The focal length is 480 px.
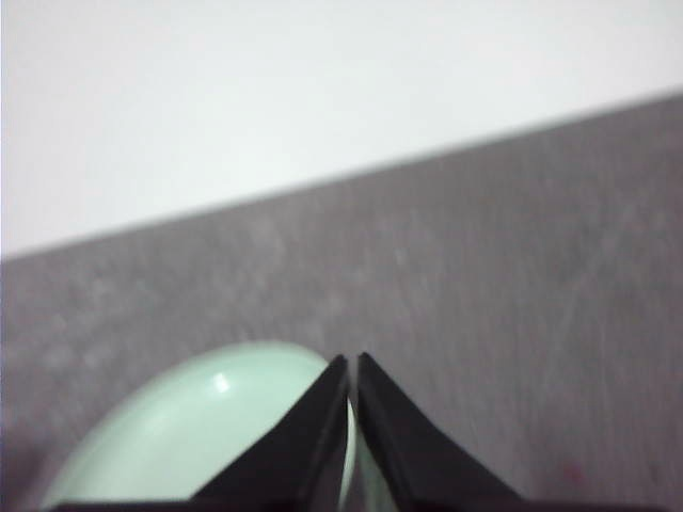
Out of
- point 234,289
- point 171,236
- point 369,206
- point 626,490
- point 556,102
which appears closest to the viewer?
point 626,490

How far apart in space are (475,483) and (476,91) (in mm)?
666

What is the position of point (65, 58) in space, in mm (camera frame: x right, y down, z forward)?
(-404, -279, 685)

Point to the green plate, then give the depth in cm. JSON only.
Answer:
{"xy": [193, 428], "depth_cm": 35.4}

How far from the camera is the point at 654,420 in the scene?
259 mm

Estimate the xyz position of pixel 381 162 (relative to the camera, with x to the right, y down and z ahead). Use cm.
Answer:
(4.7, -13.9, 72.4)

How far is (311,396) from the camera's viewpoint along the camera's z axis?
0.319 ft

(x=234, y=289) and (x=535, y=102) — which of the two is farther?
(x=535, y=102)

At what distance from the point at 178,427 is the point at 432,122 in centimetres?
52.0

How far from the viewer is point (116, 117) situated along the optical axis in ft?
2.374

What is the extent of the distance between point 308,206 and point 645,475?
0.516 metres

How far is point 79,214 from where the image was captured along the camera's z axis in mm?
814

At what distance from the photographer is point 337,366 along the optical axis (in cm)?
11.3

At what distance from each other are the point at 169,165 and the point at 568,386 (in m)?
0.658

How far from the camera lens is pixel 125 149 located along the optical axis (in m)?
0.749

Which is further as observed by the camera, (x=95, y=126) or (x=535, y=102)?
(x=95, y=126)

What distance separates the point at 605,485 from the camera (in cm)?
23.7

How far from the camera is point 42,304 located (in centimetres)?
64.0
